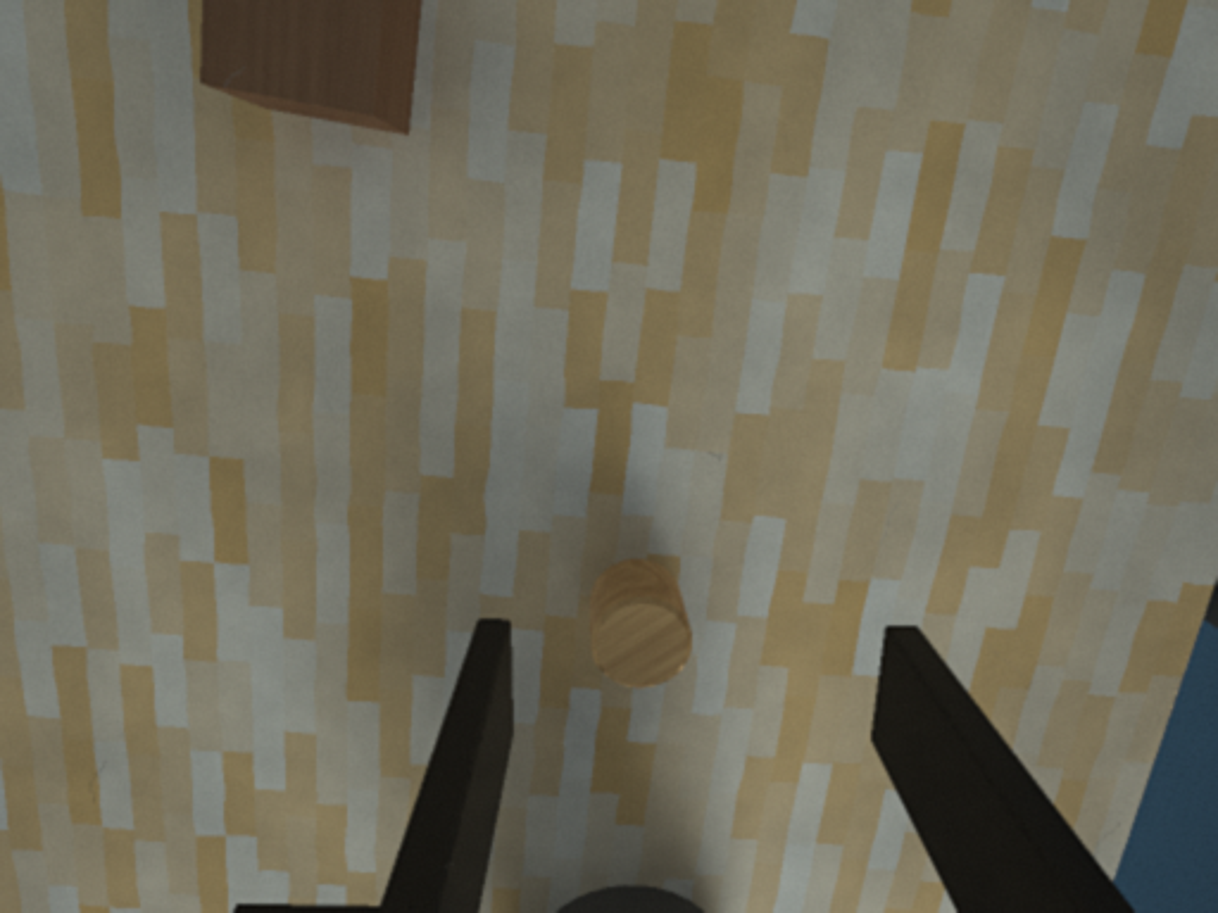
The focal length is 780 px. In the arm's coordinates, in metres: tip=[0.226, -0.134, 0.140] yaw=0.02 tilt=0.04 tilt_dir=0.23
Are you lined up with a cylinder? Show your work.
Cylinder: pixel (638, 624)
Spot straight below the gripper: (655, 524)
Error right in the picture ≈ -0.006 m
Error up in the picture ≈ -0.016 m
Picture right, in the arm's axes = (cos(yaw), sin(yaw)) = (cos(0.02), sin(0.02)) = (1.000, 0.020)
Picture up, in the arm's axes = (-sin(yaw), cos(yaw)) = (-0.020, 1.000)
Move = error right × picture right + error up × picture up = -0.006 × (1.000, 0.020) + (-0.016) × (-0.020, 1.000) = (-0.006, -0.016) m
Target = tip + move = (0.226, -0.134) + (-0.006, -0.016) = (0.220, -0.150) m
Length of the move = √((-0.006)² + (-0.016)²) = 0.017 m
Lined up (within 0.02 m)? 0.017 < 0.02, so yes
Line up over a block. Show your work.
Block: pixel (315, 58)
Spot straight below the gripper: (655, 524)
Error right in the picture ≈ -0.072 m
Error up in the picture ≈ 0.106 m
Picture right, in the arm's axes = (cos(yaw), sin(yaw)) = (cos(0.02), sin(0.02)) = (1.000, 0.020)
Picture up, in the arm's axes = (-sin(yaw), cos(yaw)) = (-0.020, 1.000)
Move = error right × picture right + error up × picture up = -0.072 × (1.000, 0.020) + 0.106 × (-0.020, 1.000) = (-0.074, 0.105) m
Target = tip + move = (0.226, -0.134) + (-0.074, 0.105) = (0.152, -0.029) m
Length of the move = √((-0.074)² + 0.105²) = 0.128 m
Lined up before the move (within 0.02 m)? 0.128 ≥ 0.02, so no
